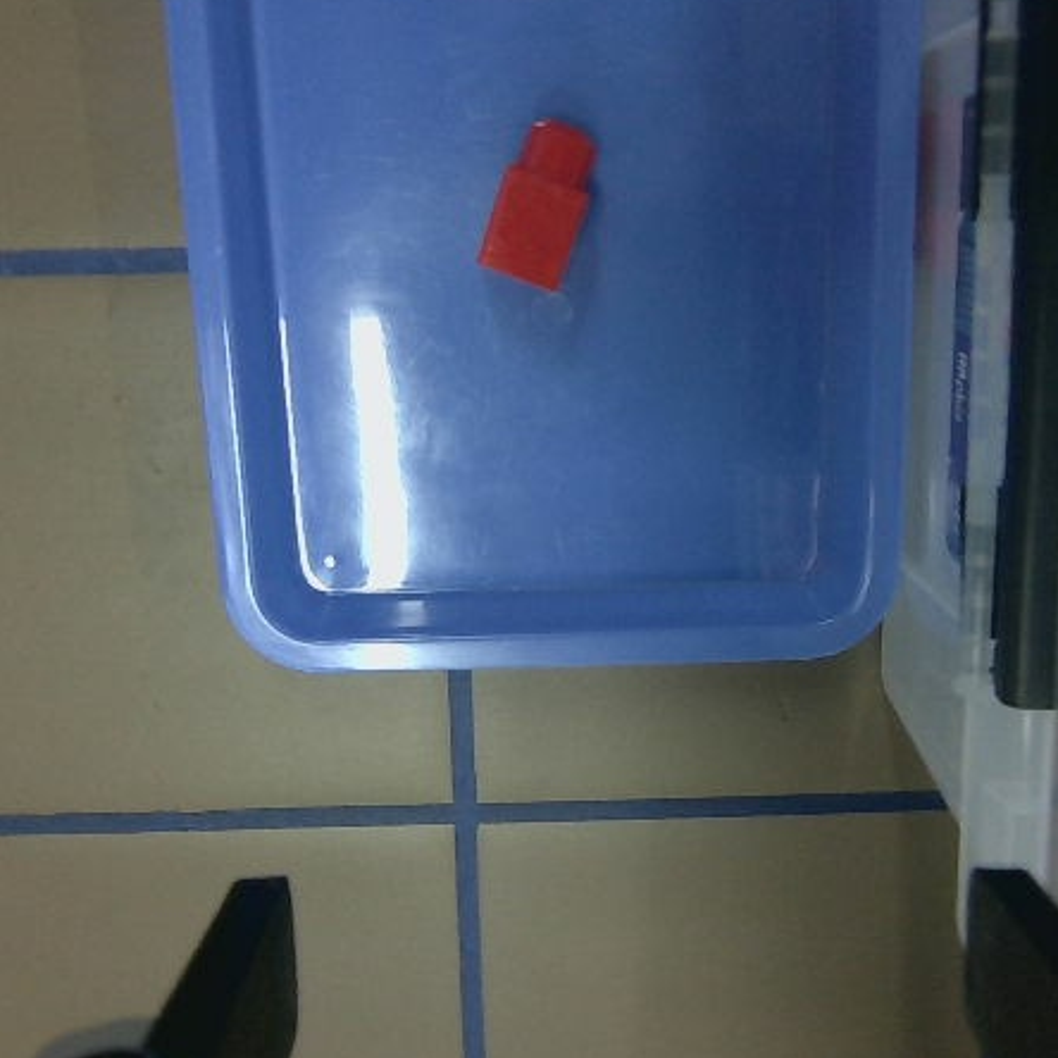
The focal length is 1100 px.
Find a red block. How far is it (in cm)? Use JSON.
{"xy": [544, 201], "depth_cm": 39.6}
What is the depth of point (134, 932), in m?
0.49
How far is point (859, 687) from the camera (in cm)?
47.4
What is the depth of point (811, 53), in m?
0.41
